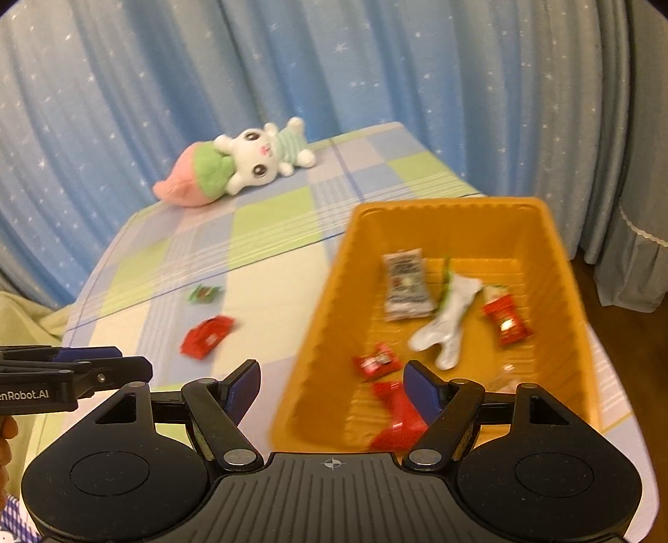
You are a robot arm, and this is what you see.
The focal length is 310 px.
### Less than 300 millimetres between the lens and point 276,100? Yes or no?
no

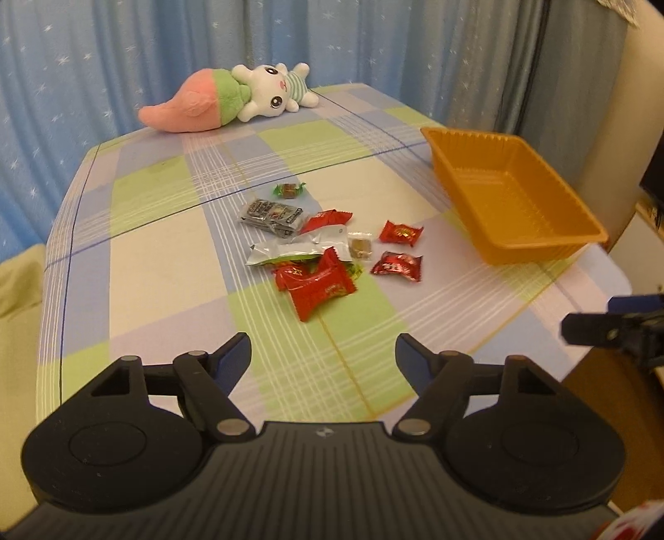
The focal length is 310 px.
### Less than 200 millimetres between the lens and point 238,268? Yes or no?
no

